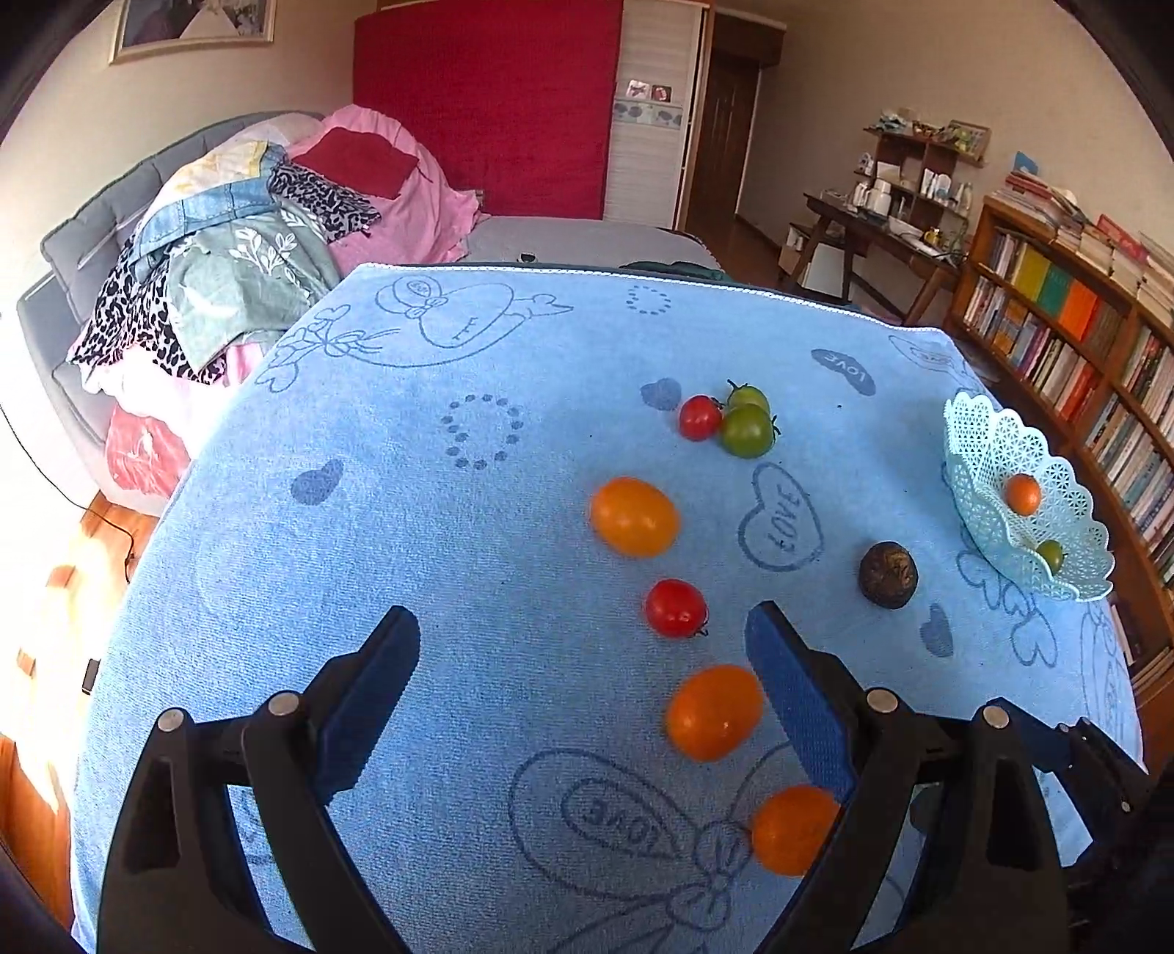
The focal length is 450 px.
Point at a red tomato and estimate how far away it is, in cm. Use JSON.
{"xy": [676, 607], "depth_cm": 18.4}
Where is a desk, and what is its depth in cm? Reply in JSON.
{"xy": [874, 221], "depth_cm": 150.7}
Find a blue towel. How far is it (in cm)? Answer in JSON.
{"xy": [456, 558], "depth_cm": 20.8}
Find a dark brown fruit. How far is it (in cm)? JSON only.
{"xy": [888, 574], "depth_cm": 20.2}
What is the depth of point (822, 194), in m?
2.247
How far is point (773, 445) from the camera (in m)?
0.291
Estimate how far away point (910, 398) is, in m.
0.356
